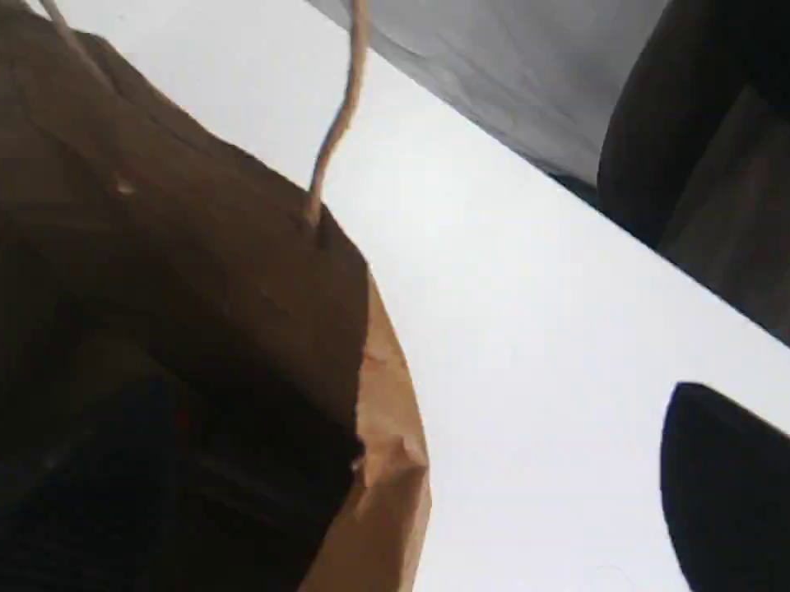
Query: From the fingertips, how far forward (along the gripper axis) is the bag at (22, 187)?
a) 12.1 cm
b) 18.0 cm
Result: b)
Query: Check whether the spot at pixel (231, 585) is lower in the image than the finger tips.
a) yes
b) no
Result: a)
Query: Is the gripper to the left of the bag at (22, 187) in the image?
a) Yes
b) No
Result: b)
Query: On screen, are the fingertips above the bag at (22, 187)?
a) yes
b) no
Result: b)
